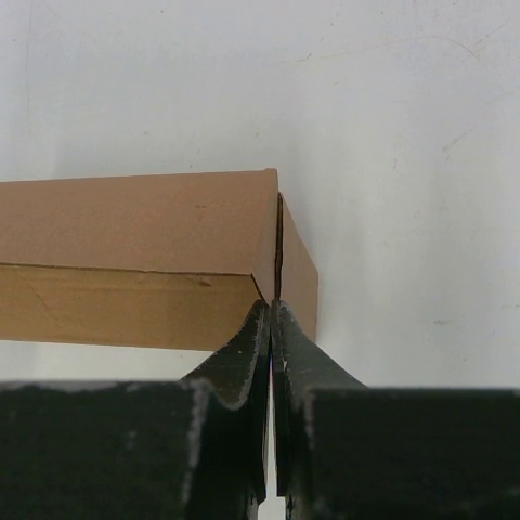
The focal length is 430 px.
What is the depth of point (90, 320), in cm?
18.4
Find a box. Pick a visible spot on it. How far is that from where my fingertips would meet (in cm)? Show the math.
Where the fingertips would meet: at (271, 310), depth: about 14.9 cm
Box: at (151, 260), depth: about 15.8 cm
Ahead = object depth - fingertip depth = 15.8 - 14.9 = 0.9 cm
Right of the fingertips: about -4.5 cm
Down from the fingertips: about -1.8 cm
Distance = sqrt(ahead^2 + right^2 + down^2) = sqrt(0.9^2 + (-4.5)^2 + (-1.8)^2) = 4.9 cm
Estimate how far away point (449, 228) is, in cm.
32.1
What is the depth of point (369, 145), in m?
0.34
